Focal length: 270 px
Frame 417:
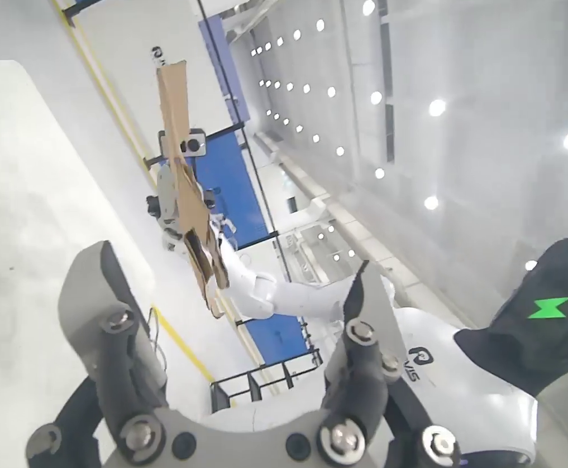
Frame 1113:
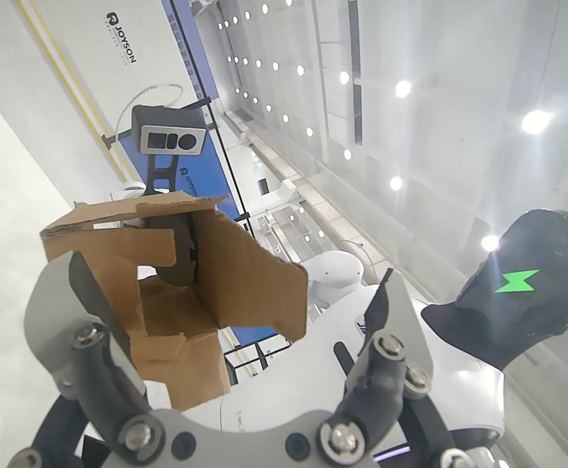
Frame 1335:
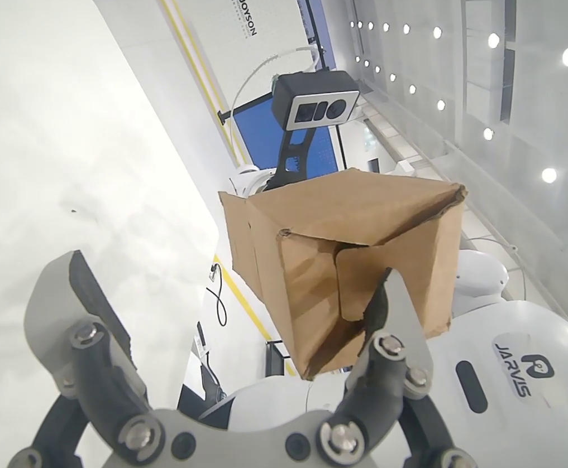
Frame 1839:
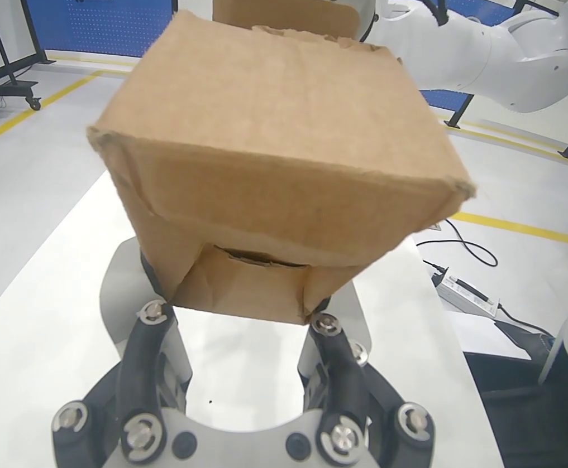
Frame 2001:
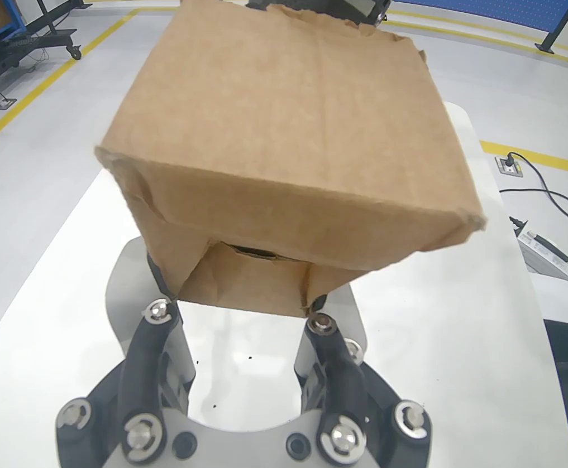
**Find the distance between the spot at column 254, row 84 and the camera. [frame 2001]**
0.2 feet

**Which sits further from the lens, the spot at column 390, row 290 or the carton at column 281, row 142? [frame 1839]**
the spot at column 390, row 290

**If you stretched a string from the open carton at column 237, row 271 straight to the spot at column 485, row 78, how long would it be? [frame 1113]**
13.6 feet

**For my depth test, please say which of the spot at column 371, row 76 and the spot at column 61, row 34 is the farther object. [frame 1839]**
the spot at column 61, row 34

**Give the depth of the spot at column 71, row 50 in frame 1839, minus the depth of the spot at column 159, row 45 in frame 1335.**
1.4 feet

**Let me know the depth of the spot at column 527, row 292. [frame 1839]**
4.7 feet

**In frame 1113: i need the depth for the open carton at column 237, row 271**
0.4 feet

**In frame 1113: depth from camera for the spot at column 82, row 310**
0.2 feet

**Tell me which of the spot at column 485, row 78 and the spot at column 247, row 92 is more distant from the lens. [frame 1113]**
the spot at column 247, row 92

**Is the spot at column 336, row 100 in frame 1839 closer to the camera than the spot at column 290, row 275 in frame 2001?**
yes

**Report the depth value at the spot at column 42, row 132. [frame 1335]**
1.0 feet

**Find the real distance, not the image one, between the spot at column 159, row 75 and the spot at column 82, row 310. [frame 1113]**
9.9 feet

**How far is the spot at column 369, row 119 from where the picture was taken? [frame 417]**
16.6 feet

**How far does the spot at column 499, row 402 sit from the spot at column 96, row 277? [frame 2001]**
1.4 feet

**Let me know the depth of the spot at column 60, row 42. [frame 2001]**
5.7 feet

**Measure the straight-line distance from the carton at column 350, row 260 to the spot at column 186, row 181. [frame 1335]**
2.0 feet

